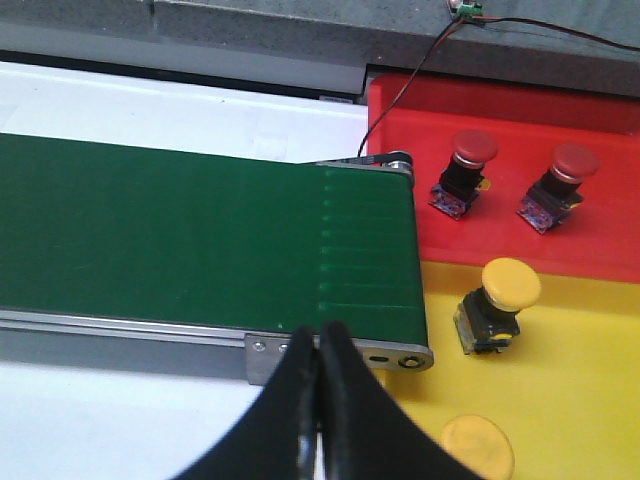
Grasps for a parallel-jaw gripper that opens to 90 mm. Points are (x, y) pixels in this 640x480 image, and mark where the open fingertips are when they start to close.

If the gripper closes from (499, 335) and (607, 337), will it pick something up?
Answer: No

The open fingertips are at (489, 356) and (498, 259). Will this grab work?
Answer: Yes

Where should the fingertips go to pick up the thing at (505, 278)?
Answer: [[458, 281], [537, 330]]

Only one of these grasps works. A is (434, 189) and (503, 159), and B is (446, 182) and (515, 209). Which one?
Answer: A

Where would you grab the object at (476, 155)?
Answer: [[432, 158], [498, 181]]

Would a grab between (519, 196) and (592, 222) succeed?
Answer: No

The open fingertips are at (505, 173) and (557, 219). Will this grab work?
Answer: No

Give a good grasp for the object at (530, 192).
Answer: [[527, 168], [595, 200]]

